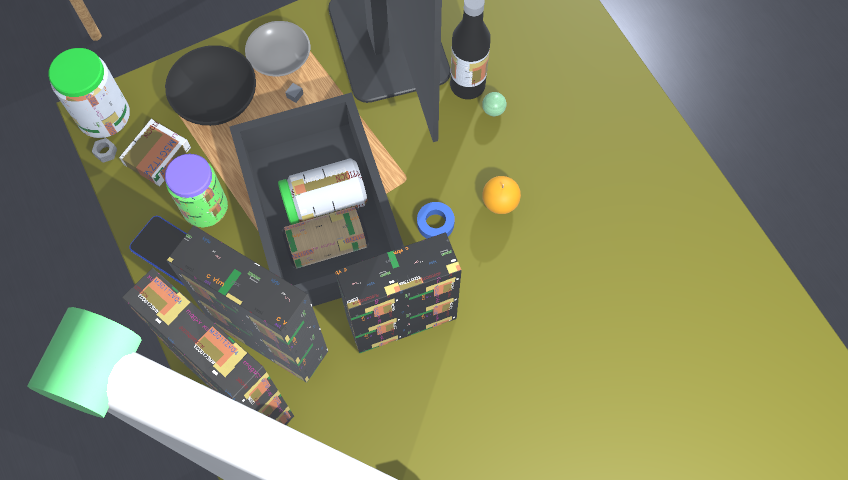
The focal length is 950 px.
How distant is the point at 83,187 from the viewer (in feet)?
7.657

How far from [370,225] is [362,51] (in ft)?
1.048

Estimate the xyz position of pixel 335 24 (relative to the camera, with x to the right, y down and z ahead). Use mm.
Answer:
(-153, -371, 1641)

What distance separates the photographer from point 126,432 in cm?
210.9

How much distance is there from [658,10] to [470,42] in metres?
1.246

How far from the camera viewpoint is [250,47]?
5.296 ft

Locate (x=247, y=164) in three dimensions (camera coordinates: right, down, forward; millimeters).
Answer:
(-272, -116, 1467)

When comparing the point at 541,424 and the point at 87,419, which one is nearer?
the point at 541,424

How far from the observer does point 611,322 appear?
1.450 metres

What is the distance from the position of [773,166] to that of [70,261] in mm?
1722

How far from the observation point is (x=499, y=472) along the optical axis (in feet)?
4.481

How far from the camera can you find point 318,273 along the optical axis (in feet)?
4.844

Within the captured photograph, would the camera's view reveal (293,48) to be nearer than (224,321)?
No

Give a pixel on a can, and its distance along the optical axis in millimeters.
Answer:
(325,237), 1430 millimeters

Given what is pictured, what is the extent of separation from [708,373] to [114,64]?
5.707 ft

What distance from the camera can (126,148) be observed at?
1531 mm

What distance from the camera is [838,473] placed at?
136.5 cm

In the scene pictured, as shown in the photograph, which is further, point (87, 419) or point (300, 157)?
point (87, 419)
